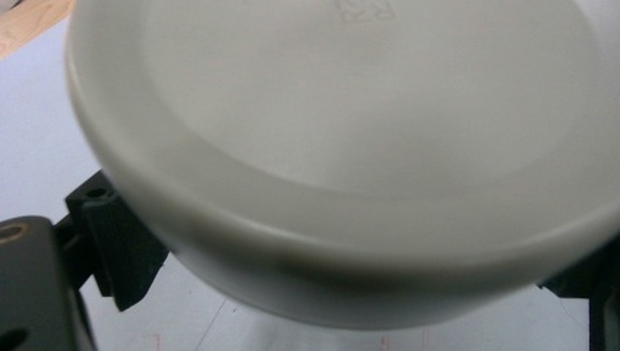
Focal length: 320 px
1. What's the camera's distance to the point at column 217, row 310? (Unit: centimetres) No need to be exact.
It's about 19 cm away.
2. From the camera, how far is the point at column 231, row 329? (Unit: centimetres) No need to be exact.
That's 18 cm.
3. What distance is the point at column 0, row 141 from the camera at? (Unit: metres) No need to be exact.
Close to 0.25 m.
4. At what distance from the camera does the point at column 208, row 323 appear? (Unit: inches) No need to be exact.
Roughly 7 in.
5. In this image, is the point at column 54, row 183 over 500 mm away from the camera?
No
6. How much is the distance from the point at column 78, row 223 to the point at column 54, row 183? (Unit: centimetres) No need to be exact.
They're about 20 cm apart.
